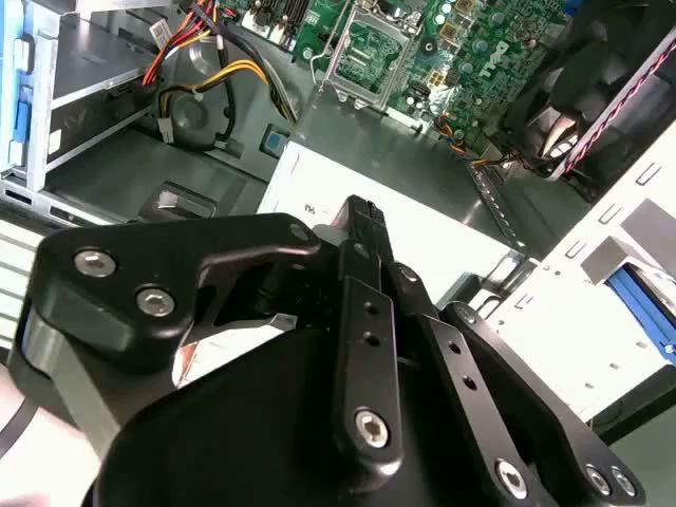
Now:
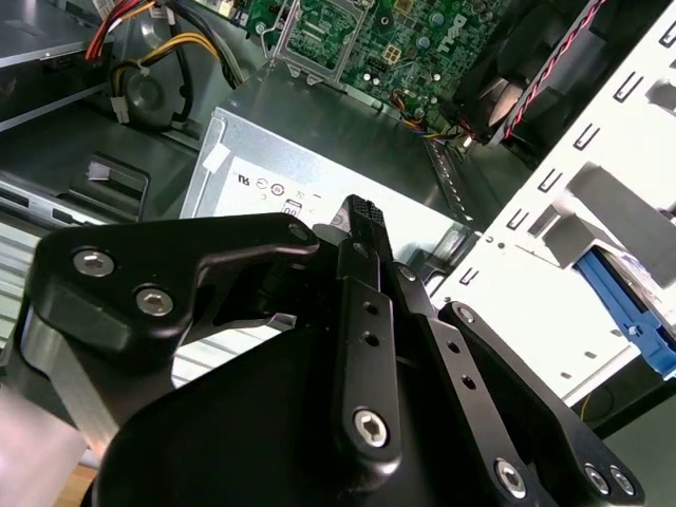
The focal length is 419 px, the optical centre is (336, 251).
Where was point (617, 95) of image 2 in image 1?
out of view
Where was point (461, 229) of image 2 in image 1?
[515, 256]
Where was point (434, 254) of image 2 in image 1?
[488, 279]
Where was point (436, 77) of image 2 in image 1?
[478, 101]
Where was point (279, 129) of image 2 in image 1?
[345, 161]
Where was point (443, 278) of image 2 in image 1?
[498, 302]
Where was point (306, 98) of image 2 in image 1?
[353, 122]
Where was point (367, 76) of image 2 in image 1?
[410, 100]
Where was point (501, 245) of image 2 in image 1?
[557, 273]
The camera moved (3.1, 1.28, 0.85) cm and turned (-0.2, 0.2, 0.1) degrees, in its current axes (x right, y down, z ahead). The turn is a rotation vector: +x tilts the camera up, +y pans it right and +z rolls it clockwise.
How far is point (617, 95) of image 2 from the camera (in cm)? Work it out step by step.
Match in image 1: out of view, so can't triangulate
Depth ≈ 16.2 cm
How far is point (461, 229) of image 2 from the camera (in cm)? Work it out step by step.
Match in image 1: (515, 256)
Lens distortion: small
Corrected for the turn = (515, 256) rotated by (0.2, -0.2, -0.1) degrees = (513, 254)
Parallax in x = 513 - 461 = 52 px
Pixels from centre = 513 - 336 = 177 px
Depth = (focal length * move right - pixels from centre * move ahead) / parallax = (419 * 3.1 - 177 * 0.85) / 52 = (1298.9 - 150.45) / 52 = 1148.45 / 52 = 22.1 cm
